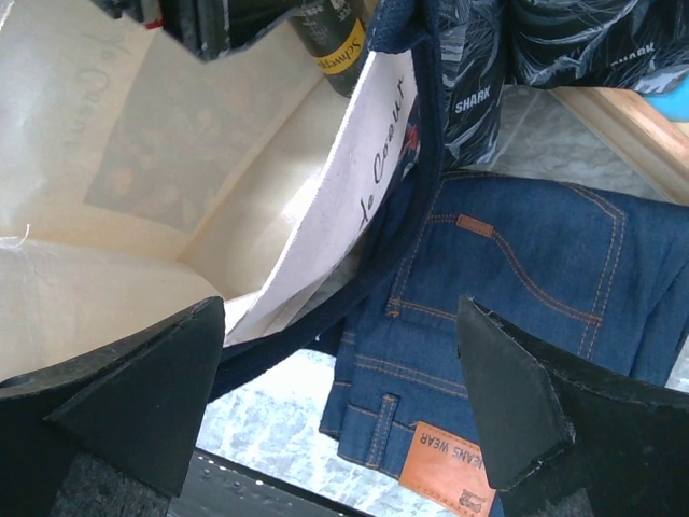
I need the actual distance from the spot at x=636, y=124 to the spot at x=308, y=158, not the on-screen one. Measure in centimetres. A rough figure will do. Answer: Close to 27 centimetres.
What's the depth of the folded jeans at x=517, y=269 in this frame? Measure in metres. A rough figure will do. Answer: Maybe 0.33 metres.
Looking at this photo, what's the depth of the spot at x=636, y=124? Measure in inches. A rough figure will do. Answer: 12 inches.
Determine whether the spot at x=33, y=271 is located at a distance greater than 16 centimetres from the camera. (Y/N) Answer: Y
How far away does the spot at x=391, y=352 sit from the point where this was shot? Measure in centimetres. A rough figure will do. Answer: The spot at x=391, y=352 sits about 34 centimetres away.
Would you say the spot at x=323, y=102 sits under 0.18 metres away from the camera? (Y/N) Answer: N
